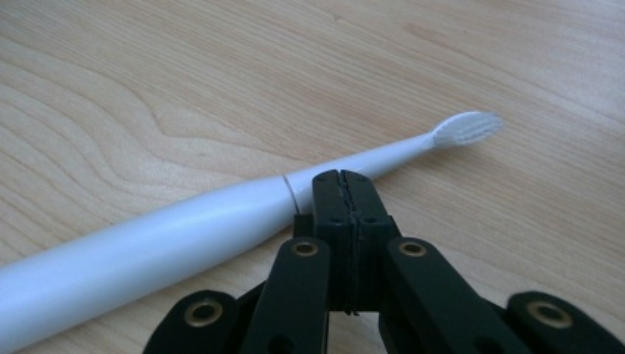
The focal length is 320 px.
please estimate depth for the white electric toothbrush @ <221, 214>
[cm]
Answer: 10.6
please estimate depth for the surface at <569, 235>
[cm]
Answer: 11.8
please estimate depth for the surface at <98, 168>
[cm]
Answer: 12.9
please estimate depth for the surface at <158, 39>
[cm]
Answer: 15.9
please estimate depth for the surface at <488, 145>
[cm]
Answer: 13.4
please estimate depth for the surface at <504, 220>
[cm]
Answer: 12.1
